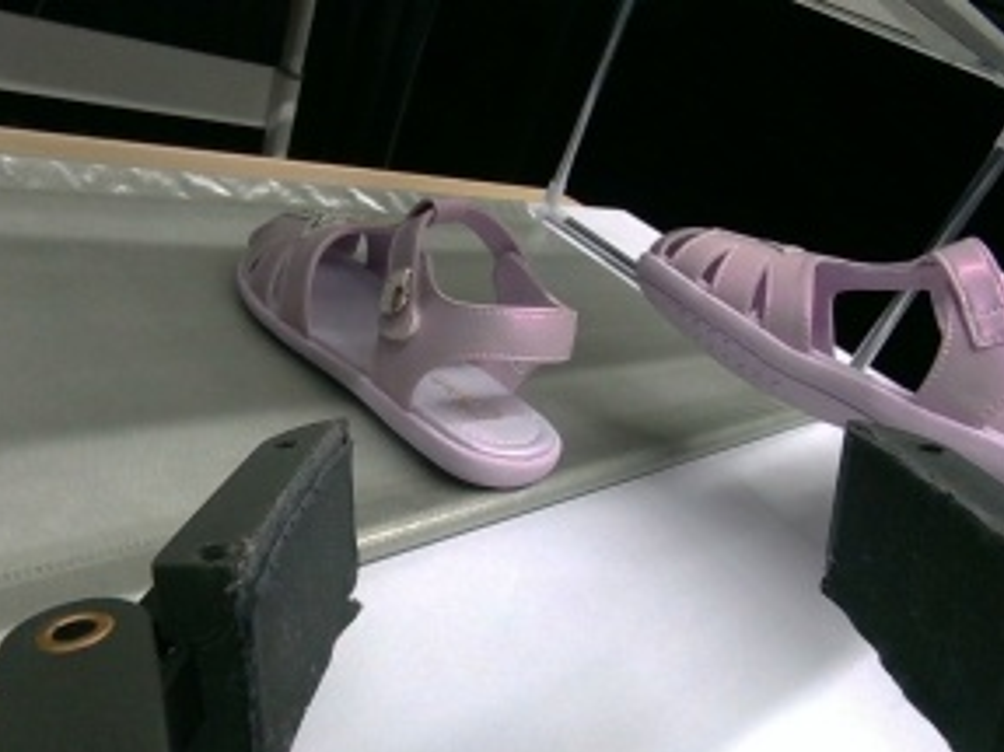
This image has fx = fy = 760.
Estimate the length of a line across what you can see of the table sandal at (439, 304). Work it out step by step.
True size ≈ 8.6 cm
Edge pixels: (362, 401), (502, 226)
Size in the image = √((502 − 362)² + (401 − 226)²) = 224 px
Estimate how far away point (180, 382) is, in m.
0.256
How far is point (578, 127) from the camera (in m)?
0.545
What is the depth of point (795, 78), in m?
1.300
